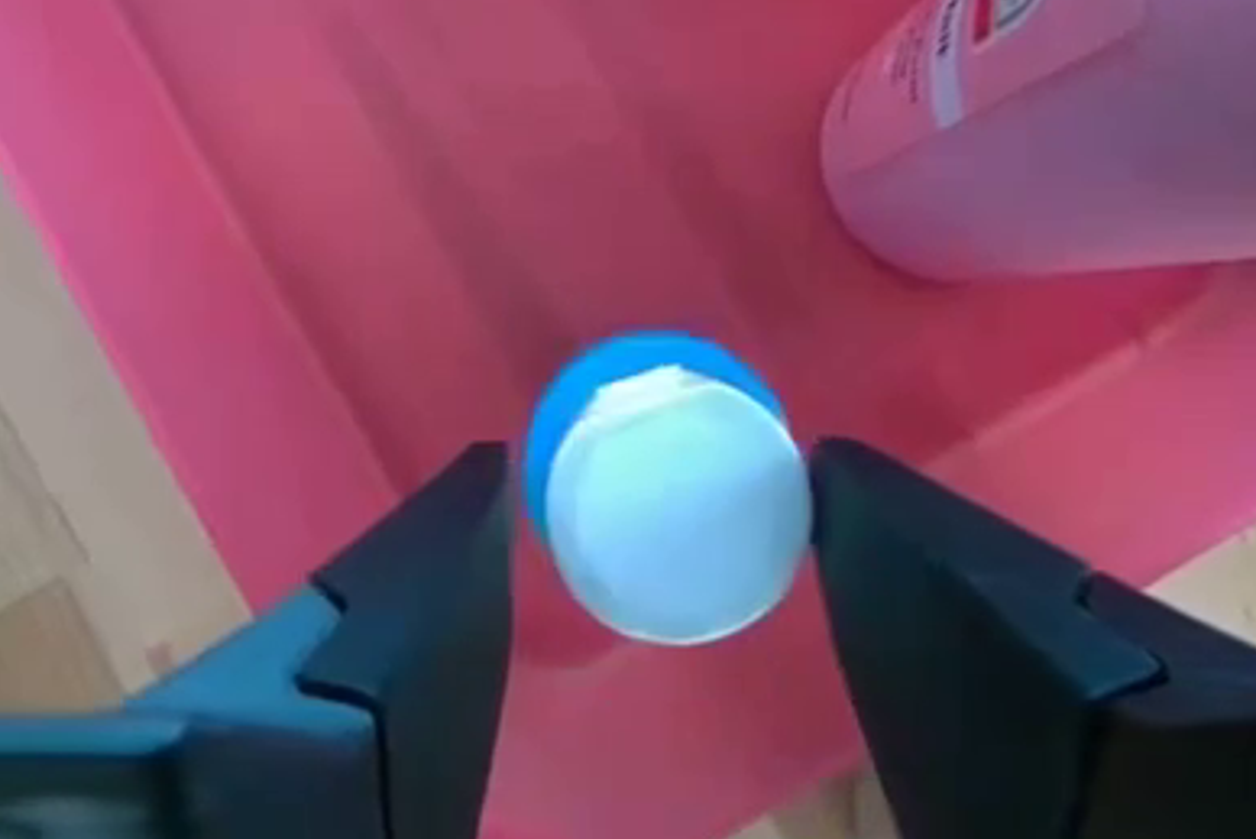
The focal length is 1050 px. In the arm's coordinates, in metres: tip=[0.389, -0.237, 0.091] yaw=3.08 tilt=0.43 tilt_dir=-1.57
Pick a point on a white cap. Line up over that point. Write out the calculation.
White cap: at (655, 494)
Where the gripper would land: (682, 475)
Gap right in the picture ≈ -0.003 m
Gap up in the picture ≈ -0.001 m
Picture right, in the arm's axes = (cos(yaw), sin(yaw)) = (cos(3.08), sin(3.08)) = (-0.998, 0.062)
Picture up, in the arm's axes = (-sin(yaw), cos(yaw)) = (-0.062, -0.998)
Move = gap right * picture right + gap up * picture up = -0.003 * (-0.998, 0.062) + (-0.001) * (-0.062, -0.998) = (0.003, 0.001) m
Goal = tip + move = (0.389, -0.237) + (0.003, 0.001) = (0.392, -0.236) m
Distance to move = sqrt(0.003^2 + 0.001^2) = 0.003 m
Lined up before the move (within 0.02 m)? 0.003 < 0.02, so yes
